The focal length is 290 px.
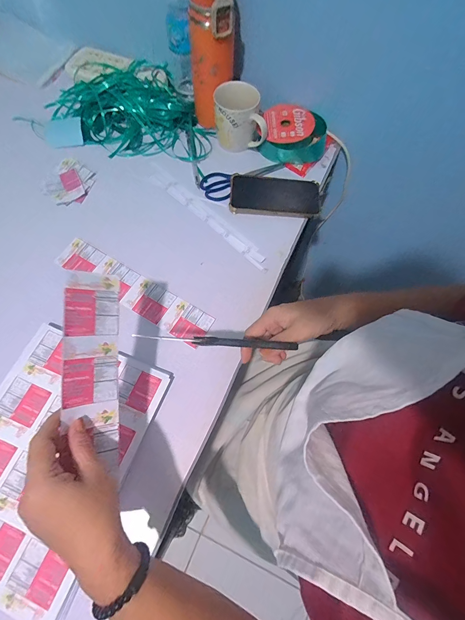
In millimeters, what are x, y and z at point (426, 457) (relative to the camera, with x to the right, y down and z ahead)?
(143, 109, 215)

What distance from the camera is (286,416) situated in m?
0.340

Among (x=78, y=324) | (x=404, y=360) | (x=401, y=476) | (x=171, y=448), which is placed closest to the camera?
(x=401, y=476)

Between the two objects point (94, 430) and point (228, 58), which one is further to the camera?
point (228, 58)

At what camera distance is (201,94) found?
568 millimetres

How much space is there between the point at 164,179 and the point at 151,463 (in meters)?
0.488

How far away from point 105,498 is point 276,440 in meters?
0.188

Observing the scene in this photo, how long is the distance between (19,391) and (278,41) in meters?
0.686

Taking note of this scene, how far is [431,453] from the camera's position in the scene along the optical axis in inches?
8.47

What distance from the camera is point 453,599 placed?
0.527ft

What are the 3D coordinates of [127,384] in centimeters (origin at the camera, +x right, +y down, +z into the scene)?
(-14.8, 10.5, 41.0)

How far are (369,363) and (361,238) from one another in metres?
0.630

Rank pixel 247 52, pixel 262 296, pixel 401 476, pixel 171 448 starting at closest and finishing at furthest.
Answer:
1. pixel 401 476
2. pixel 171 448
3. pixel 262 296
4. pixel 247 52

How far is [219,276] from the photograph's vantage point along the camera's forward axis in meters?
0.501

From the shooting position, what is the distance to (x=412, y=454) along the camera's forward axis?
225 millimetres

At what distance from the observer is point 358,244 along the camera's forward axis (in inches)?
32.79

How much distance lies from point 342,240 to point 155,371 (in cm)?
67.3

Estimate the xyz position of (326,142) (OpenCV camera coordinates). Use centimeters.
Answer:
(19.1, -34.1, 59.1)

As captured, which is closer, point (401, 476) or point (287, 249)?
point (401, 476)

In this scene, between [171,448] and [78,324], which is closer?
[78,324]

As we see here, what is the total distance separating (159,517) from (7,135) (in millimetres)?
752

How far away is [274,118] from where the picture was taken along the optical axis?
57.3 cm

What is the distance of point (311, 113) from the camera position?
0.575m
